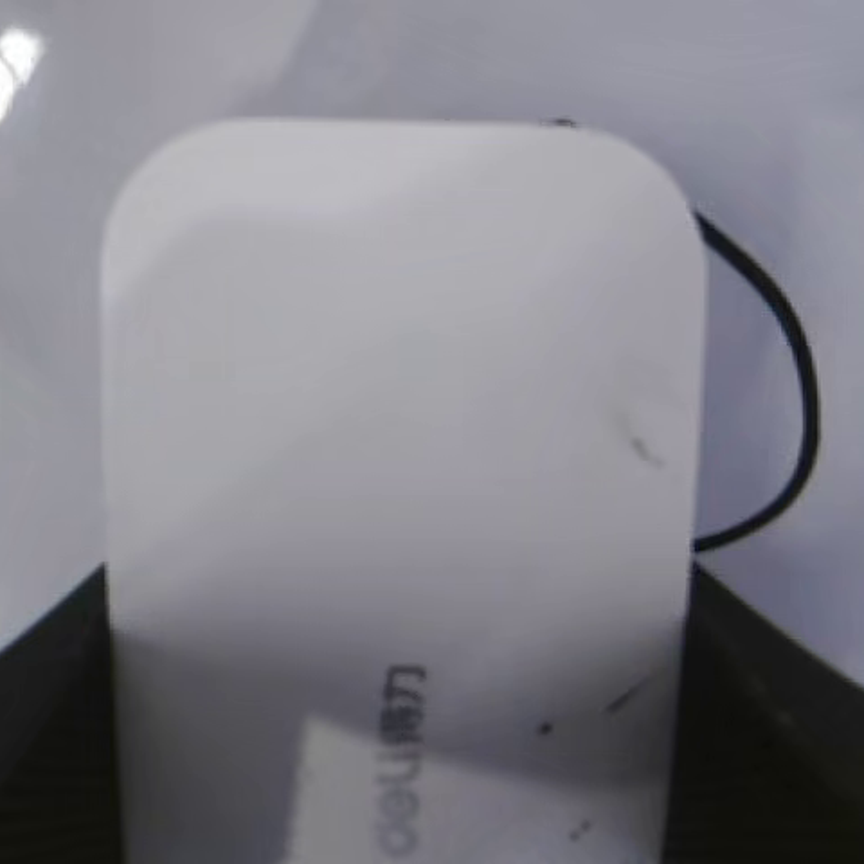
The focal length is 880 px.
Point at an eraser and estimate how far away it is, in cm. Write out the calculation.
Pixel: (398, 449)
Endpoints: (108, 492), (693, 492)
Size in the image = 693 - 108 = 585 px
Physical size ≈ 5.9 cm
Depth = focal length × physical size / size in the image = 880 × 5.9 / 585 = 8.9 cm
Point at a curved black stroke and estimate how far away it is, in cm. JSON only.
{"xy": [810, 405], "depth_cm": 12.3}
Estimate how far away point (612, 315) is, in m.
0.09
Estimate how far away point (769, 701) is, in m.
0.08
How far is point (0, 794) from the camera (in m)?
0.06
